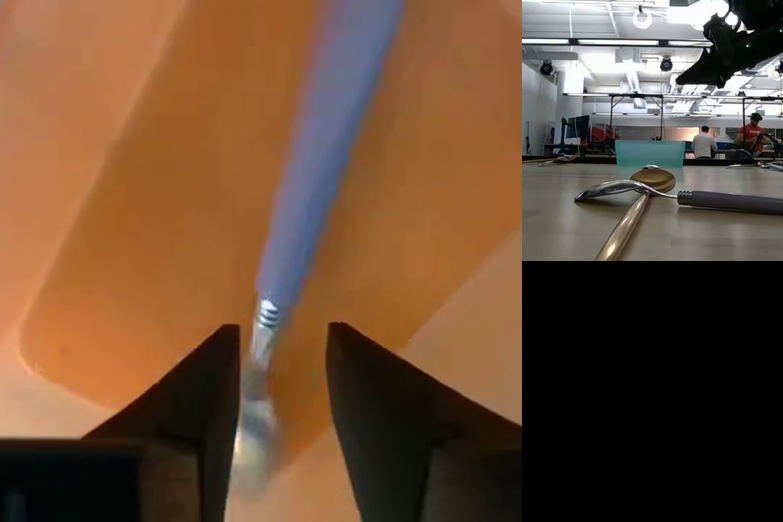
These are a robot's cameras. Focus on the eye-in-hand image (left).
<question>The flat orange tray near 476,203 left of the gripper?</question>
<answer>No.</answer>
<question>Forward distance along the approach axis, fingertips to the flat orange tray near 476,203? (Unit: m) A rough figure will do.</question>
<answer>0.03 metres.</answer>
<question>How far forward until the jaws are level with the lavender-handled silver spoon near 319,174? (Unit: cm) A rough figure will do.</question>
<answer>3 centimetres.</answer>
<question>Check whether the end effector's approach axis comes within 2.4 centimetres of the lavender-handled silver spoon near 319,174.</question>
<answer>No.</answer>
